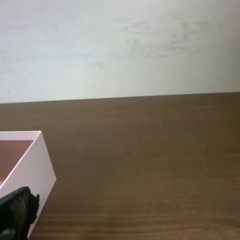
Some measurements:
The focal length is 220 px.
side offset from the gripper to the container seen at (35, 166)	Left 13 cm
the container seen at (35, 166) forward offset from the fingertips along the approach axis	16 cm
